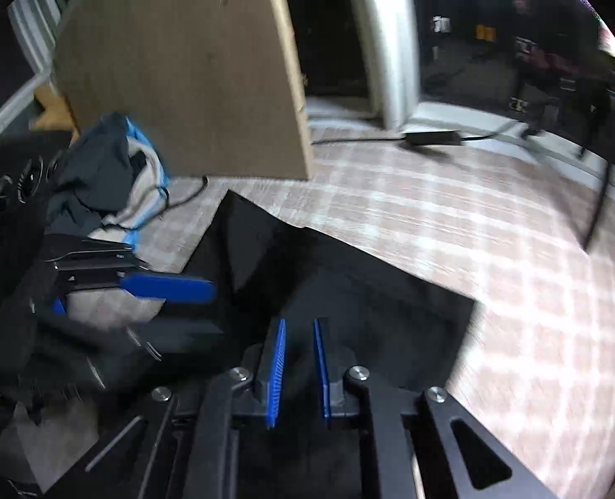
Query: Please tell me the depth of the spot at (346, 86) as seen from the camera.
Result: 29.7 cm
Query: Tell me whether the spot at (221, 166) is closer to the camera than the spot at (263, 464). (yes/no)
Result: no
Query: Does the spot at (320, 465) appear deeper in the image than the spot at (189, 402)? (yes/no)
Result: yes
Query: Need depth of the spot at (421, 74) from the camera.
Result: 26.3 cm
